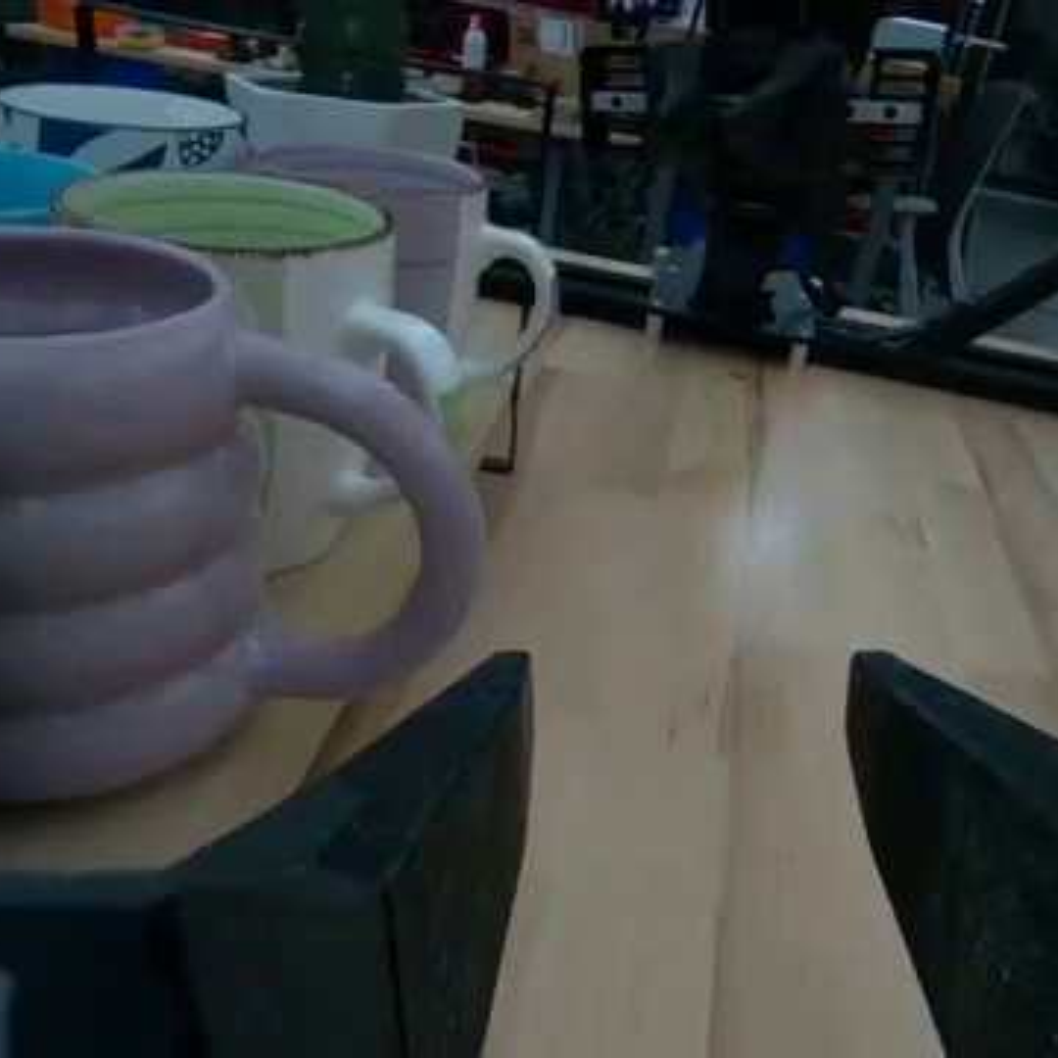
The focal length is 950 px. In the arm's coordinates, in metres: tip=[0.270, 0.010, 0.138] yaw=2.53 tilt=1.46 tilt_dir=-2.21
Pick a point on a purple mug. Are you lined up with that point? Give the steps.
Purple mug: pixel (86, 368)
Spot straight below the gripper: below the picture
Offset right in the picture ≈ -0.102 m
Offset up in the picture ≈ 0.067 m
Picture right, in the arm's axes = (cos(yaw), sin(yaw)) = (cos(2.53), sin(2.53)) = (-0.819, 0.574)
Picture up, in the arm's axes = (-sin(yaw), cos(yaw)) = (-0.574, -0.819)
Move = offset right × picture right + offset up × picture up = -0.102 × (-0.819, 0.574) + 0.067 × (-0.574, -0.819) = (0.045, -0.113) m
Target = tip + move = (0.270, 0.010) + (0.045, -0.113) = (0.315, -0.103) m
Length of the move = √(0.045² + (-0.113)²) = 0.122 m
Lined up (within 0.02 m)? 0.122 ≥ 0.02, so no
